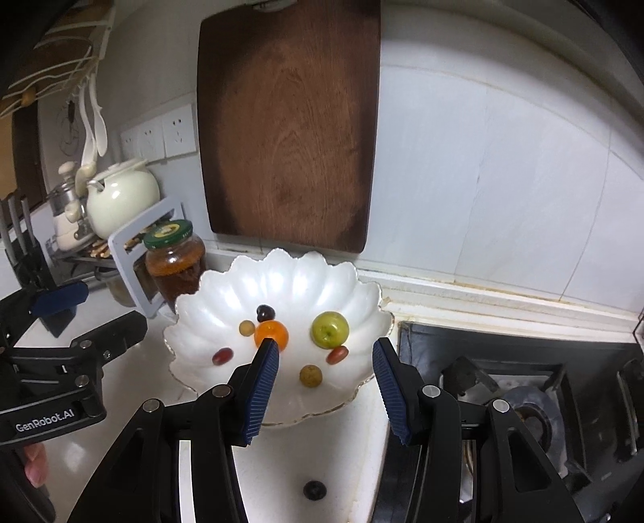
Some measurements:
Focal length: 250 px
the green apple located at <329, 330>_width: 5 cm
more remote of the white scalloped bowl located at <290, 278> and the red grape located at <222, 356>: the white scalloped bowl
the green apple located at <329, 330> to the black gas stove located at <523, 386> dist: 26 cm
